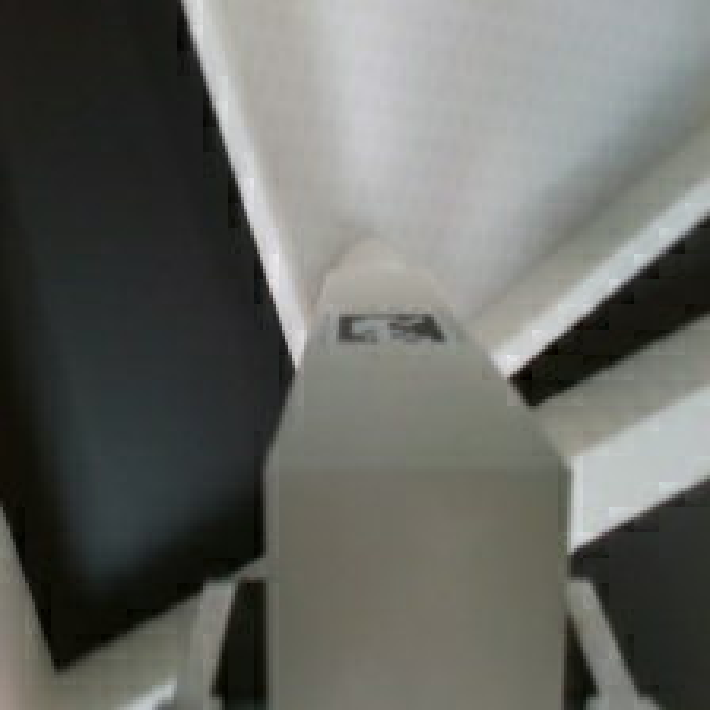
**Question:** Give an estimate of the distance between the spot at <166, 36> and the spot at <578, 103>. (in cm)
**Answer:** ~14.7cm

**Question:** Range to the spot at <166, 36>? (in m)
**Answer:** Looks like 0.171m.

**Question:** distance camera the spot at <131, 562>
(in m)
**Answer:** It's roughly 0.204m from the lens.

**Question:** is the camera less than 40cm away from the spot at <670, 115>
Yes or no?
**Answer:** Yes

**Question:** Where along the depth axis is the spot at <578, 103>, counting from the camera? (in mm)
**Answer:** Depth: 184mm.

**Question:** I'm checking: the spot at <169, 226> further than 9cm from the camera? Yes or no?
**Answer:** Yes

